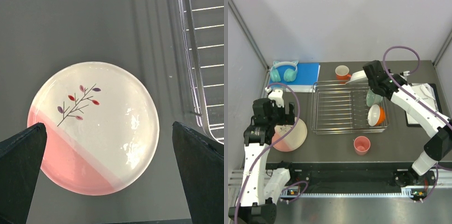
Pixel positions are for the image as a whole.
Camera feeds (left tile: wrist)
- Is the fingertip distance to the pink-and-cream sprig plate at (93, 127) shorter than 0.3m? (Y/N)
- Y
